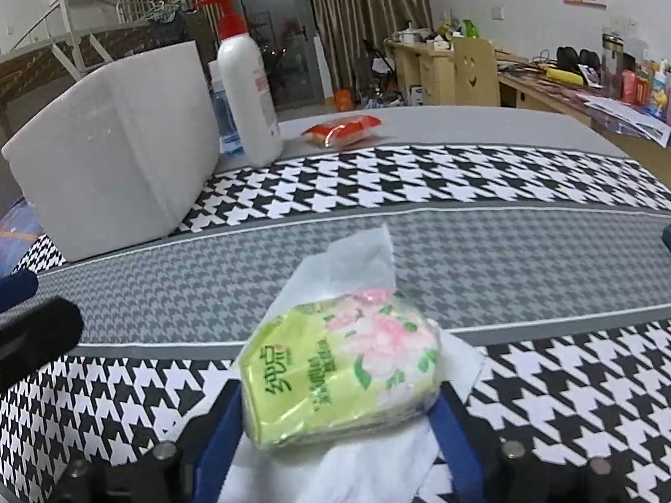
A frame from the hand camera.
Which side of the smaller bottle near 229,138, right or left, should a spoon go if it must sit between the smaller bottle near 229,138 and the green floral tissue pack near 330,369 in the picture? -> right
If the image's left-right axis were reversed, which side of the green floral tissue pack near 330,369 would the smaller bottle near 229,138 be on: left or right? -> right
